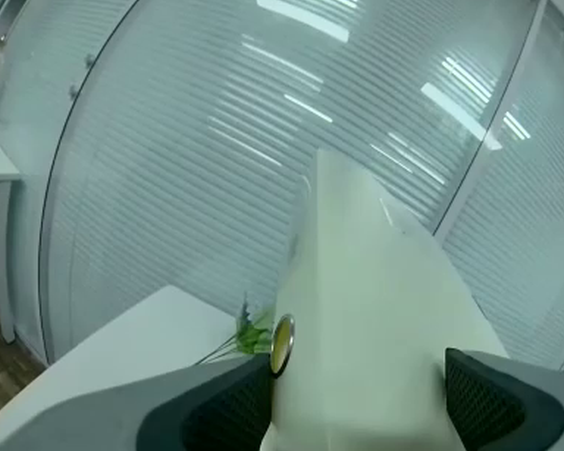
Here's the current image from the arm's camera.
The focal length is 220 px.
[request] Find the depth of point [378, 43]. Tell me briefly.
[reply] Approximately 0.440 m.
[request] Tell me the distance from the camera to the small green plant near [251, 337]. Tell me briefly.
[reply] Close to 0.401 m.
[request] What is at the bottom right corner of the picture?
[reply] It is a gripper finger with a dark, textured pad.
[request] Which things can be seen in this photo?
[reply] Gripper fingers, a pale object, greenery, a white table, glass panels
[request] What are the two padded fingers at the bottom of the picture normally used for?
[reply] Gripping and holding objects
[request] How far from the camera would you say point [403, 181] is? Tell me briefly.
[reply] About 0.470 m.
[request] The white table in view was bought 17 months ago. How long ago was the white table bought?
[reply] 17 months ago
